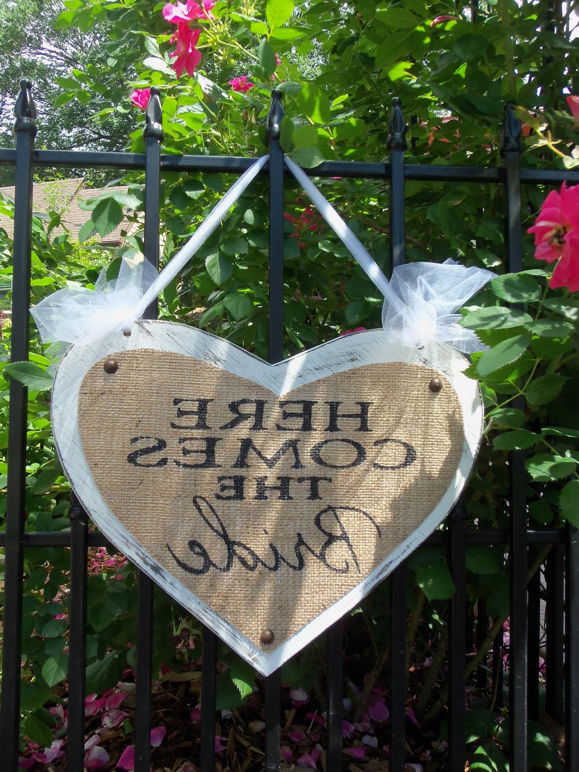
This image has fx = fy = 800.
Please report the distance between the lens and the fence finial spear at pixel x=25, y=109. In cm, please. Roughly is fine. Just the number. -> 79
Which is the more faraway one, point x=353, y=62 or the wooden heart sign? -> point x=353, y=62
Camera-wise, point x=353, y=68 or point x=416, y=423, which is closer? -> point x=416, y=423
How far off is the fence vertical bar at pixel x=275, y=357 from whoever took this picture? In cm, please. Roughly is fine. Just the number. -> 77
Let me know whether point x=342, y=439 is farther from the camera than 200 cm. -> No.
